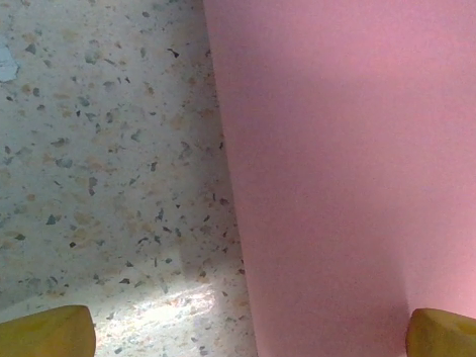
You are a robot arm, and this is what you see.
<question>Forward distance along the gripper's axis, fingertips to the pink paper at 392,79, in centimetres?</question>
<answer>Around 2.2cm</answer>
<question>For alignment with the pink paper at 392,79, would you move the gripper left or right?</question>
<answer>Right</answer>
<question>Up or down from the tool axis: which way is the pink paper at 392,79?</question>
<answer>Up</answer>
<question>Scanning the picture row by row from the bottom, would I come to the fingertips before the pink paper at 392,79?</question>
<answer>Yes</answer>
